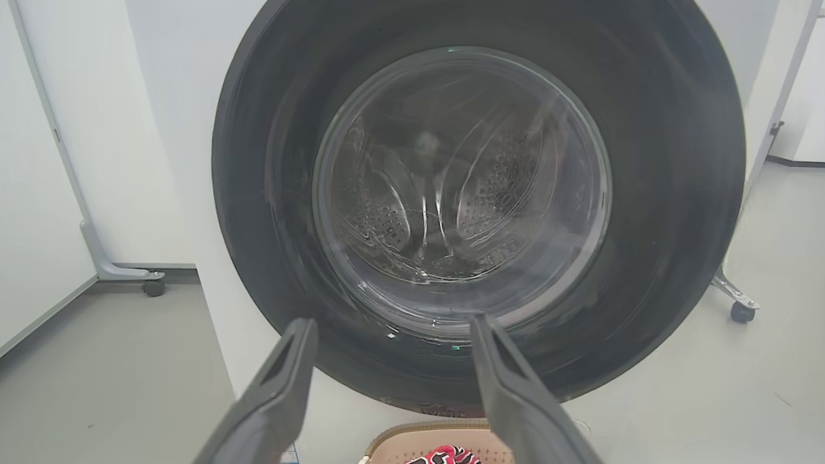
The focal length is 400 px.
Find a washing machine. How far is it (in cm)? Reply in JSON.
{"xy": [453, 140], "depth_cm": 41.1}
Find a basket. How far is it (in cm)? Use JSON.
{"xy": [407, 441], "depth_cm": 52.4}
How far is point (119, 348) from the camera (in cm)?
86.3
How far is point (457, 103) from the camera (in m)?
0.382
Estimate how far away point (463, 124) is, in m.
0.399
